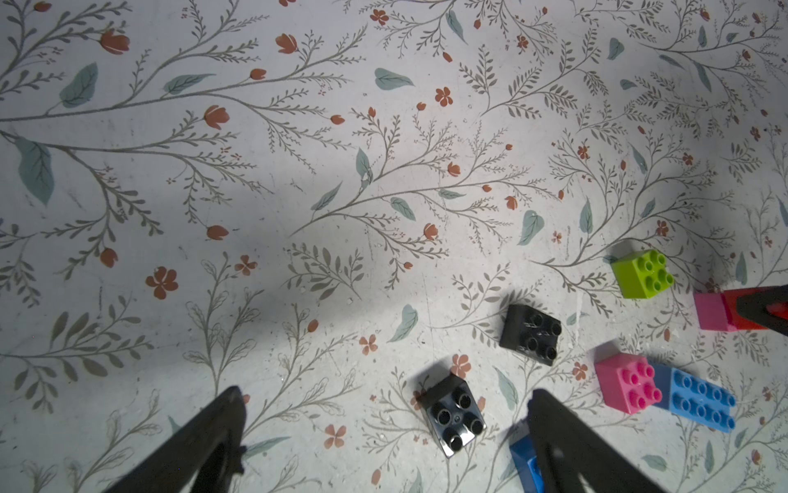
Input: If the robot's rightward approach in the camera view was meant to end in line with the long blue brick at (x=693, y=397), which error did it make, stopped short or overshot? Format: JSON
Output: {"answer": "stopped short"}
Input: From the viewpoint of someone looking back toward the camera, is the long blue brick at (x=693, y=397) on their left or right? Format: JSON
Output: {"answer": "left"}
